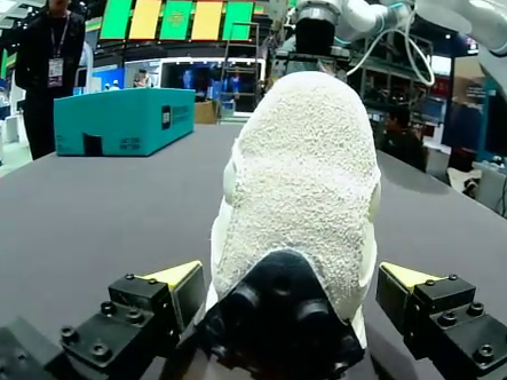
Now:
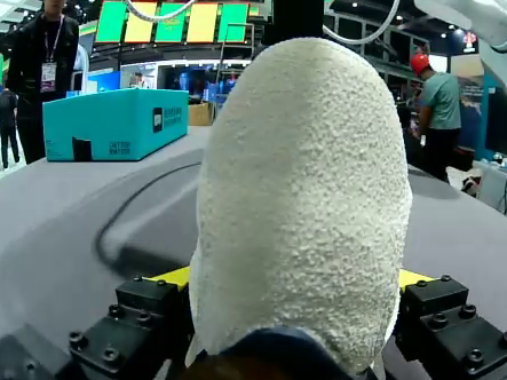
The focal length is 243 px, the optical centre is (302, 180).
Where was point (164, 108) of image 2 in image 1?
[172, 106]
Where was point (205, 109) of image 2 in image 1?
[210, 107]
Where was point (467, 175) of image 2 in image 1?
[468, 177]
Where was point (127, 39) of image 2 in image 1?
[132, 36]
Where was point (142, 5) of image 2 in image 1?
[147, 2]
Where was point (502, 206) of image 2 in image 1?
[500, 207]
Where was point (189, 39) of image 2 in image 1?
[193, 37]
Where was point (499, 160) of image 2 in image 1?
[498, 162]
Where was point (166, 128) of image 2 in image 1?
[174, 126]
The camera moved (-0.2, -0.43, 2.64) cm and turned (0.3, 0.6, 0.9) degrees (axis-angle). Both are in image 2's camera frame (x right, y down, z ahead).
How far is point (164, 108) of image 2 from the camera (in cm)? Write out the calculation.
Same point in image 1: (172, 106)
Lens distortion: too large to triangulate
Depth by eye ~ 49.6 cm
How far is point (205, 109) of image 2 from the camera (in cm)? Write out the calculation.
Same point in image 1: (210, 107)
Lens distortion: too large to triangulate
Depth by eye ~ 301.2 cm
